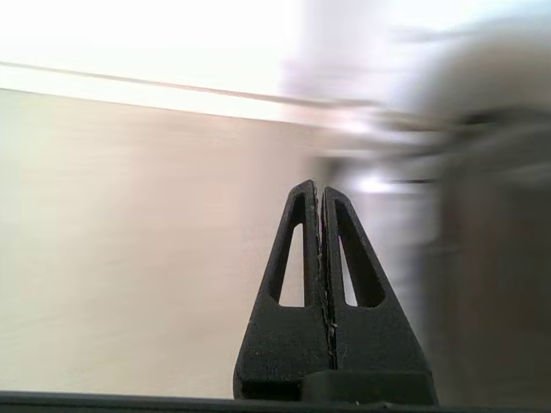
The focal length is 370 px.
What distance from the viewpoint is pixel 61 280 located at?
0.427 metres

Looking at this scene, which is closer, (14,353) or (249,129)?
(14,353)

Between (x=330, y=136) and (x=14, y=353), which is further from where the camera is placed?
(x=330, y=136)

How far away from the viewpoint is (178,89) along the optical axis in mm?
503

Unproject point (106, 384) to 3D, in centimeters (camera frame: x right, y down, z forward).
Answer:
(-17.9, 18.8, 38.8)

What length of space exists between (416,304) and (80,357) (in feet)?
1.253

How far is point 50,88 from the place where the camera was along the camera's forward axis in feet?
1.639

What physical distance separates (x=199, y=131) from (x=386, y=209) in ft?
0.935

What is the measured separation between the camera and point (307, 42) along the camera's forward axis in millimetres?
441

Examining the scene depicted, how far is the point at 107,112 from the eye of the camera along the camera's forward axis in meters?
0.521

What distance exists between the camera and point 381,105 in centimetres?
52.7

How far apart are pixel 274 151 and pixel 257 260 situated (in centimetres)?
16.9

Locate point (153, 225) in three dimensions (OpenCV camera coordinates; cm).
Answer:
(-15.6, 2.5, 47.5)

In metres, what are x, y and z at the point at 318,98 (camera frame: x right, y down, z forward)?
(0.059, -0.149, 0.516)

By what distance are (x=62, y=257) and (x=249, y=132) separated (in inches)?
11.65

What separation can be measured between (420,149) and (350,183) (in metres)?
0.106

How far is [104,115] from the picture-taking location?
0.519 metres

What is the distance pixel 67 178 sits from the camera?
18.95 inches

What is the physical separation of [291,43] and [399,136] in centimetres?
20.6

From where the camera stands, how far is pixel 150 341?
413 millimetres
